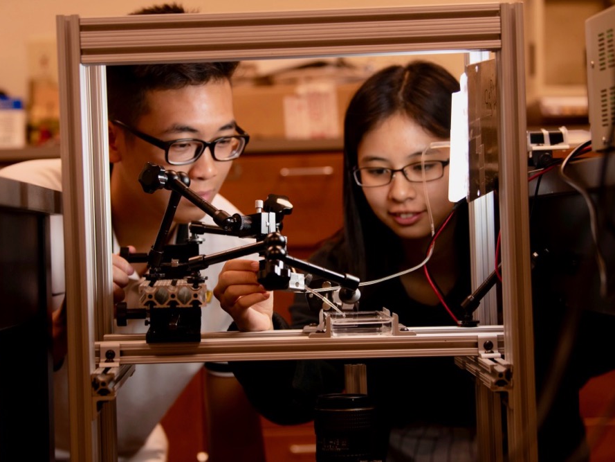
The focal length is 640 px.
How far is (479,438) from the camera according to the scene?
1104mm

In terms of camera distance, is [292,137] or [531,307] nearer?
[531,307]

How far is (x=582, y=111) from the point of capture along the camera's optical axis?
2.48 metres

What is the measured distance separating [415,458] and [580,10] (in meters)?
2.10

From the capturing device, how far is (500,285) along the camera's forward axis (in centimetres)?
113

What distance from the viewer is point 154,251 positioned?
3.39ft

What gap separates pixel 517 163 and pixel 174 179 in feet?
1.68

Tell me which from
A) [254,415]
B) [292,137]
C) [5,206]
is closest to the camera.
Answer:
[5,206]

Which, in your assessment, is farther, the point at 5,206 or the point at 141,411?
the point at 141,411

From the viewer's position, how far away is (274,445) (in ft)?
7.83

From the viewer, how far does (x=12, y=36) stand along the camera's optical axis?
2.91 metres

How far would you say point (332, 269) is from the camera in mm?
1442

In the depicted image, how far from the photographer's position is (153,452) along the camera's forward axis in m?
1.66

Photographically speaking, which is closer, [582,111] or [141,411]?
[141,411]

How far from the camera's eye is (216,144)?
4.50ft

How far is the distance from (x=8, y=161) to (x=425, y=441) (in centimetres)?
185

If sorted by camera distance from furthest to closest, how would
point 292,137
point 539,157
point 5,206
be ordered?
point 292,137
point 539,157
point 5,206

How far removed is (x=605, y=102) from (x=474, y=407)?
2.23ft

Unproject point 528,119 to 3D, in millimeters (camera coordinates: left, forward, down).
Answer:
(-918, 2650, -462)

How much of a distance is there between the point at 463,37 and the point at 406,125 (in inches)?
18.5

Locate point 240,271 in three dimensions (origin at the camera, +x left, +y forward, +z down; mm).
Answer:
(111, 1059, 66)

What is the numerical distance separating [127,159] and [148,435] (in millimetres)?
716

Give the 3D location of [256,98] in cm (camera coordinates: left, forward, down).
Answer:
(19, 247, -51)
